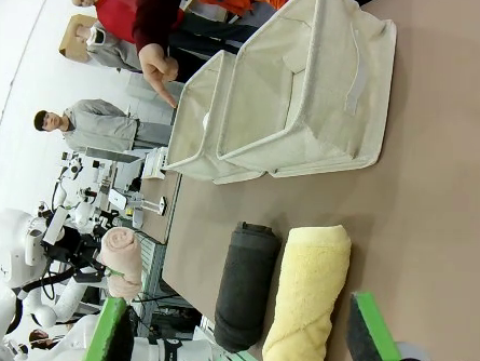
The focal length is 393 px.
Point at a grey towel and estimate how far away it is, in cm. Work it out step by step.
Position in the image: (247, 286)
Opposite edges: (231, 352), (259, 224)
Size in pixels = sqrt((259 - 231)**2 + (352 - 224)**2) = 131 px
True size ~ 21.3 cm
Distance = focal length * true size / size in pixels = 393 * 21.3 / 131 = 63.9 cm
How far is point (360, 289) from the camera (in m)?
0.458
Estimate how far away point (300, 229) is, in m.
0.479
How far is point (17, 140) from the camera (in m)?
3.787
